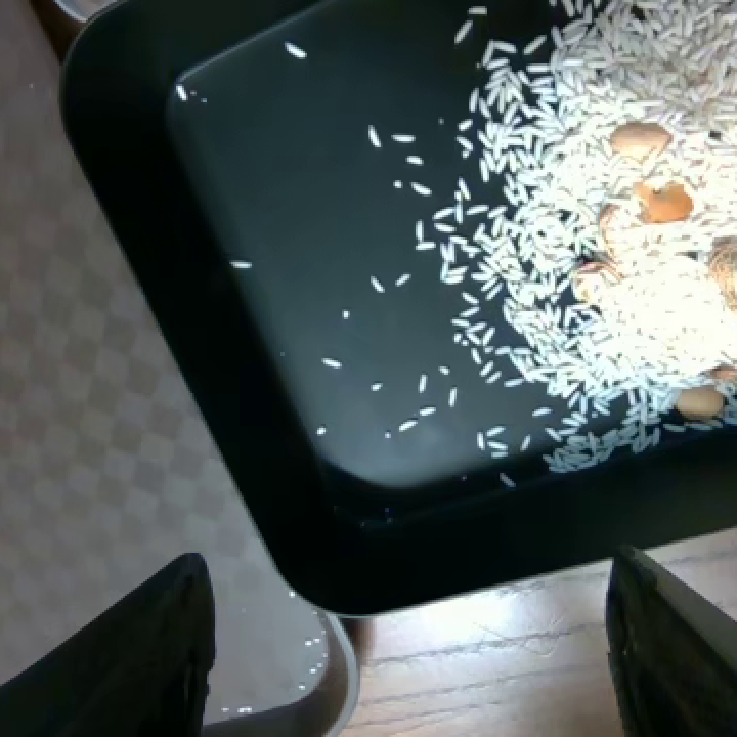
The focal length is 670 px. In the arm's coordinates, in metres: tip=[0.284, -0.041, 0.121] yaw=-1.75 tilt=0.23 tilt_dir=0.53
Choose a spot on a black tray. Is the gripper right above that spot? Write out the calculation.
Black tray: at (242, 175)
Where the gripper would land: (457, 371)
Error right in the image ≈ -0.071 m
Error up in the image ≈ 0.063 m
Image right, in the arm's axes = (cos(yaw), sin(yaw)) = (cos(-1.75), sin(-1.75)) = (-0.178, -0.984)
Image up, in the arm's axes = (-sin(yaw), cos(yaw)) = (0.984, -0.178)
Move = error right × image right + error up × image up = -0.071 × (-0.178, -0.984) + 0.063 × (0.984, -0.178) = (0.075, 0.059) m
Target = tip + move = (0.284, -0.041) + (0.075, 0.059) = (0.359, 0.018) m
Distance to move = √(0.075² + 0.059²) = 0.095 m
Lined up (within 0.02 m)? 0.095 ≥ 0.02, so no
